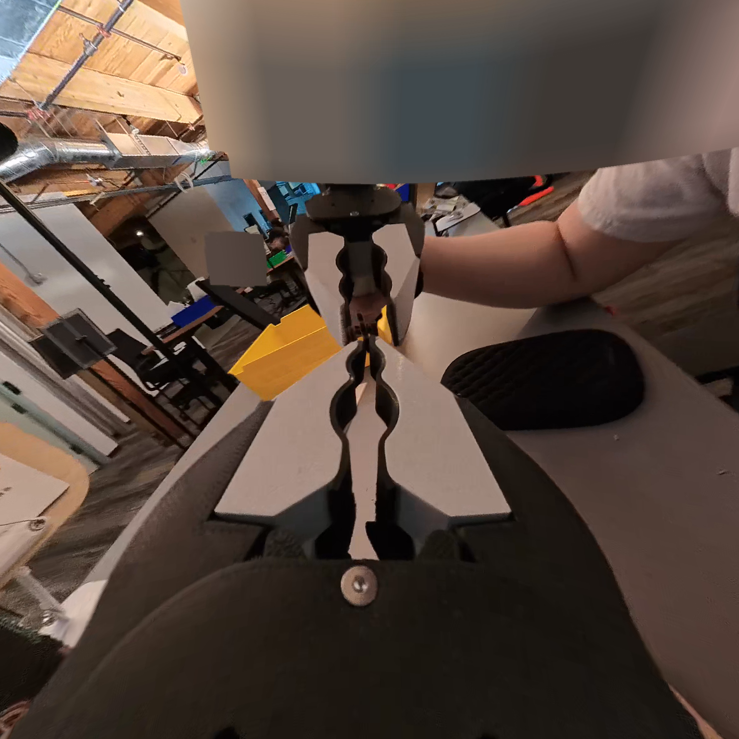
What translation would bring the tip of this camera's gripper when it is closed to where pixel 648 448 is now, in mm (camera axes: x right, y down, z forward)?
(201, 71, 70)

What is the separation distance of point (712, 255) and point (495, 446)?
2014 mm

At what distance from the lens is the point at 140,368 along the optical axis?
7.659 ft

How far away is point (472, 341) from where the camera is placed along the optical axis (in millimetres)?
443

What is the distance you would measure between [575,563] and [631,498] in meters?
0.207

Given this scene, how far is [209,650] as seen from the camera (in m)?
0.044

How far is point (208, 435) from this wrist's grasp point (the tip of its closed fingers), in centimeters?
62.4

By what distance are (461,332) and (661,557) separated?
34.9 centimetres

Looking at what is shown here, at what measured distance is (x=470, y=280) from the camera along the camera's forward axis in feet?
1.166

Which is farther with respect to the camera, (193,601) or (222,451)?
(222,451)

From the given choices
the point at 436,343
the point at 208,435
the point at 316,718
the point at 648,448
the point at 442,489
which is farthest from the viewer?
the point at 208,435

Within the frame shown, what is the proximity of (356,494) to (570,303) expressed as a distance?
0.356 meters

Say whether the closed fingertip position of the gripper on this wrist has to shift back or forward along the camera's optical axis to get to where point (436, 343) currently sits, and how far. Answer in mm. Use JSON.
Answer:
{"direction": "forward", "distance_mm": 339}

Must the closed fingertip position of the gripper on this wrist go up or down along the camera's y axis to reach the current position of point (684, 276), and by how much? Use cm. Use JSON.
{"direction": "up", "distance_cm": 38.7}

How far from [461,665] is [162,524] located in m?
0.059

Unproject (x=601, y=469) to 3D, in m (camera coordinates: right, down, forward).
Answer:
(0.170, 0.074, 0.228)

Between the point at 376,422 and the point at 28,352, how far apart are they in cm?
485.9

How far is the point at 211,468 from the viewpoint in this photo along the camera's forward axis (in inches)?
2.93

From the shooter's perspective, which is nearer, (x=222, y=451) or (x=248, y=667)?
(x=248, y=667)

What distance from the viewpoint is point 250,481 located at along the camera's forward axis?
71 mm

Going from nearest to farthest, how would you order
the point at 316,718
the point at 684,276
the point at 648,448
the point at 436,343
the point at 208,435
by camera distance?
the point at 316,718, the point at 648,448, the point at 436,343, the point at 208,435, the point at 684,276

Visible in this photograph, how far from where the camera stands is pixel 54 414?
3170 mm

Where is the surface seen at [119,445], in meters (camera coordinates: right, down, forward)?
(-3.009, 0.921, 3.737)

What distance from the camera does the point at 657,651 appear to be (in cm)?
15.0

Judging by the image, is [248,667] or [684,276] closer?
[248,667]

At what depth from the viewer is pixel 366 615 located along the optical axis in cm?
4.7

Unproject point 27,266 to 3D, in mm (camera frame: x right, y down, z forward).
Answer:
(-4315, -1304, 3912)
